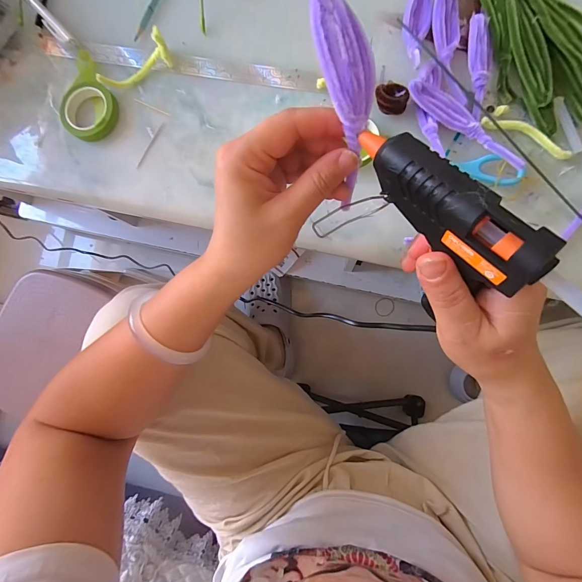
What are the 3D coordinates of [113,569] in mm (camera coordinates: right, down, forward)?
(-105, 164, 187)

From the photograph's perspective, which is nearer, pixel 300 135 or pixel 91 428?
pixel 300 135

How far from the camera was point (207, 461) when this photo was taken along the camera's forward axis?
0.35 meters

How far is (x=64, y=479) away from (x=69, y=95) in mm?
387

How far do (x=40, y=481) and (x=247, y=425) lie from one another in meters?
0.20

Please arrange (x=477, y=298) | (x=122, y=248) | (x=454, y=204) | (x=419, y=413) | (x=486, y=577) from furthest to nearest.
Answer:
1. (x=122, y=248)
2. (x=419, y=413)
3. (x=486, y=577)
4. (x=477, y=298)
5. (x=454, y=204)

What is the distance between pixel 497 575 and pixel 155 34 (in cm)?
68.3

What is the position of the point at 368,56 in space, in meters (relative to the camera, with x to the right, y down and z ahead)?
(0.042, -0.126, 0.171)

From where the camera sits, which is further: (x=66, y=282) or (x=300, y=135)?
(x=66, y=282)

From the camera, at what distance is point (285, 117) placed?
0.18m

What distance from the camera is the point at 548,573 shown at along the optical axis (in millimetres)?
242

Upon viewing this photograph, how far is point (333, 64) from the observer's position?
6.61 inches

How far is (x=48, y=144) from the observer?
0.37 metres

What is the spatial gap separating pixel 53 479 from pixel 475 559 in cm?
42.1

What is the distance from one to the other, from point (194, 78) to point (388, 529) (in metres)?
0.54

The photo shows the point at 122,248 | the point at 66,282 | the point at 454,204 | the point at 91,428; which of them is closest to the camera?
the point at 454,204

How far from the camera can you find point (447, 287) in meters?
0.17

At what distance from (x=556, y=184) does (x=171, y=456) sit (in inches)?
18.65

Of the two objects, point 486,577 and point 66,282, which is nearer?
point 486,577

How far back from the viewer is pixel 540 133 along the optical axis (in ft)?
0.98

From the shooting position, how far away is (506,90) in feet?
1.01

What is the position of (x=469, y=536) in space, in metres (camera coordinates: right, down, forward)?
(0.201, 0.277, 0.357)

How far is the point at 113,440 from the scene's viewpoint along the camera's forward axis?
264 mm
